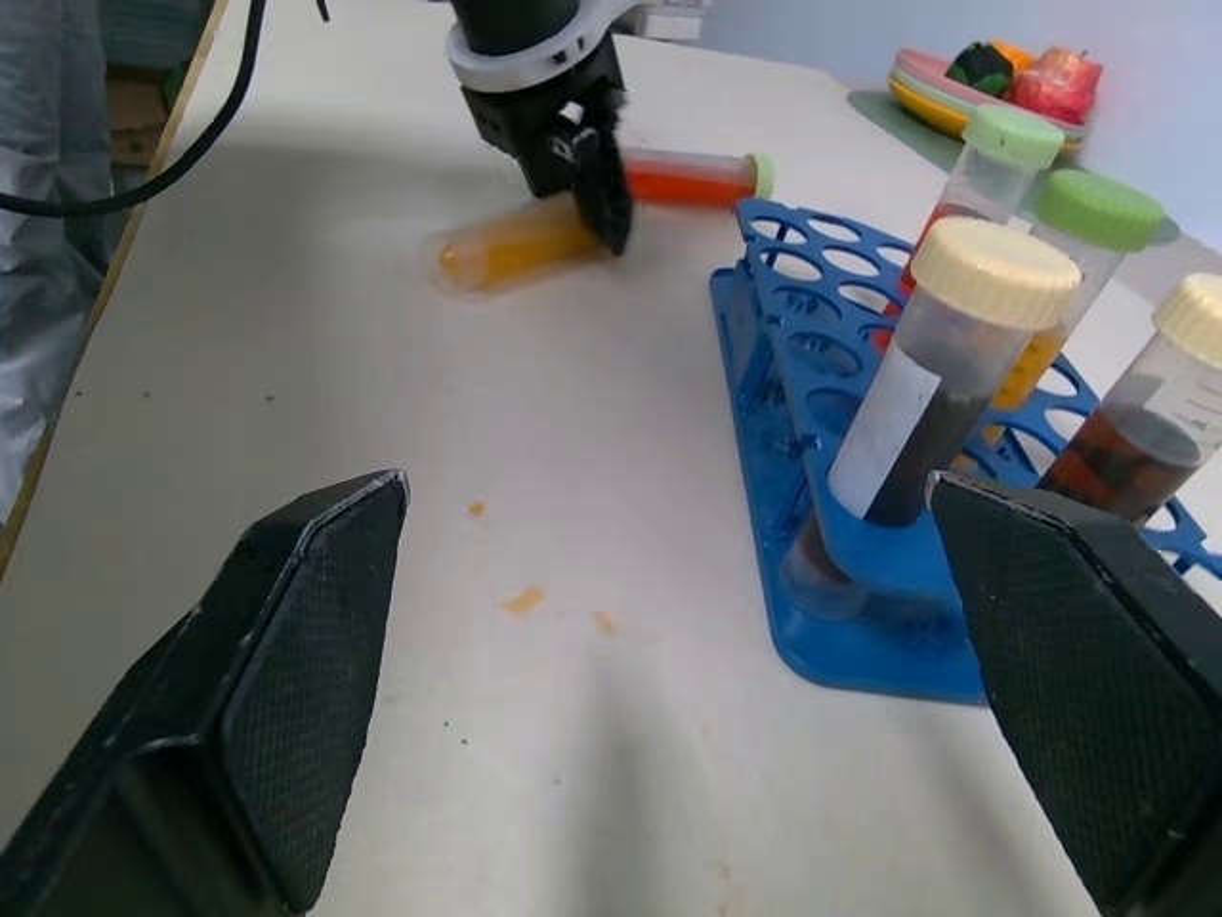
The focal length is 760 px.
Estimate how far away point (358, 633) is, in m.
0.080
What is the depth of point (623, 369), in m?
0.312
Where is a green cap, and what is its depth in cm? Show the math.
Pixel: (1100, 211)
Edges: (1046, 189), (1154, 232)
Apparent span = √((1154 - 1046)² + (232 - 189)²) = 116 px
Actual span ≈ 3.5 cm
Distance = focal length × actual span / apparent span = 760 × 3.5 / 116 = 22.9 cm
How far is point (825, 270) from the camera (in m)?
0.321
